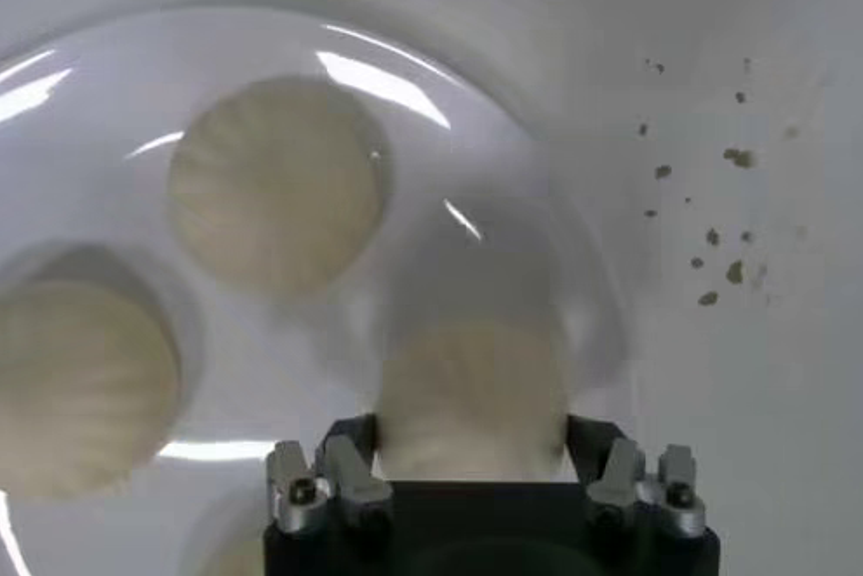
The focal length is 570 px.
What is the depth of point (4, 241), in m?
0.222
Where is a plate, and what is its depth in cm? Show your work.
Position in the image: (23, 194)
Opposite edges: (249, 8), (256, 523)
Apparent span = sqrt((256 - 249)^2 + (523 - 8)^2) = 515 px
Physical span: about 21.1 cm
Depth = focal length * physical span / apparent span = 570 * 21.1 / 515 = 23.4 cm
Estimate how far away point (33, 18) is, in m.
0.237
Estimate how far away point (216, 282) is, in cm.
24.1
